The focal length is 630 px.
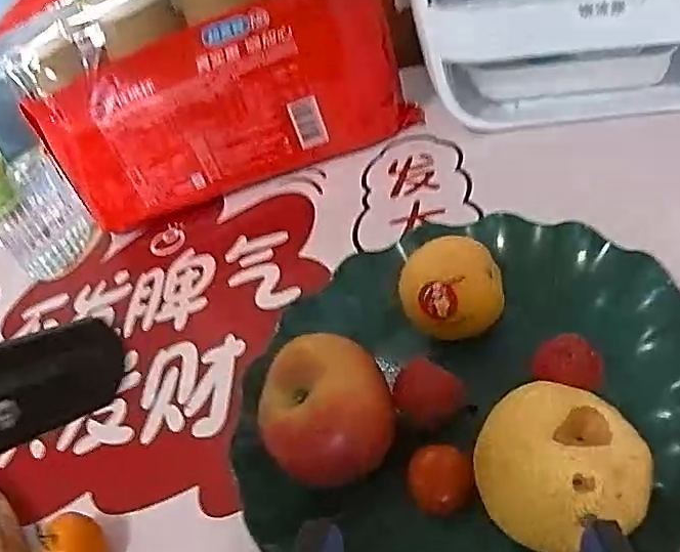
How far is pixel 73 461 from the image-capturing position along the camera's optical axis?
36.9 centimetres

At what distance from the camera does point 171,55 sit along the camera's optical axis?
0.428 m

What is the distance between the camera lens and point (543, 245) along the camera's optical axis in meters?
0.336

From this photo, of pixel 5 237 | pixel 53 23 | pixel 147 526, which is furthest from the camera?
pixel 5 237

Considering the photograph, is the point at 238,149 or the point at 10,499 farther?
the point at 238,149

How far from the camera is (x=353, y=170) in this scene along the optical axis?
0.491 m

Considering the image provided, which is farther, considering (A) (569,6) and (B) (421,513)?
(A) (569,6)

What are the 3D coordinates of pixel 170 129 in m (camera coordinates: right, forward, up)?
(-0.134, 0.468, 0.115)

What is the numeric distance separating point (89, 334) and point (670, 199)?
36.4cm

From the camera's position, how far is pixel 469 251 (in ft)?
1.003

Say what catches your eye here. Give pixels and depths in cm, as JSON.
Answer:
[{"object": "sticker", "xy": [437, 301], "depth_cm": 29.3}]

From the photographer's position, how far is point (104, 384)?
0.396 ft

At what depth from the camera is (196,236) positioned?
0.498 meters

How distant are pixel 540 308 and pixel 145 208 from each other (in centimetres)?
34.4

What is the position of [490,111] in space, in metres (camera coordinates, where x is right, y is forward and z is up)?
(0.111, 0.465, 0.130)

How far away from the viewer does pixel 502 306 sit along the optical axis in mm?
302

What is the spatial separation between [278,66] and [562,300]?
0.269m

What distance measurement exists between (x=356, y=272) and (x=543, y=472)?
7.31 inches
